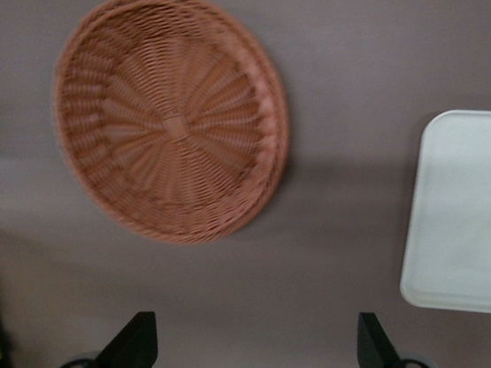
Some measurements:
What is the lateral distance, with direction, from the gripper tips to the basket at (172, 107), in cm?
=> Probably 13.3 centimeters left.
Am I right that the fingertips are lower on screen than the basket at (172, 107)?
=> Yes.
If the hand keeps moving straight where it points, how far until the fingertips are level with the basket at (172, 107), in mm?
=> About 306 millimeters along the axis.
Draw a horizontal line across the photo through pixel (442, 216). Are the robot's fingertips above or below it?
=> In the photo, the robot's fingertips are below pixel (442, 216).
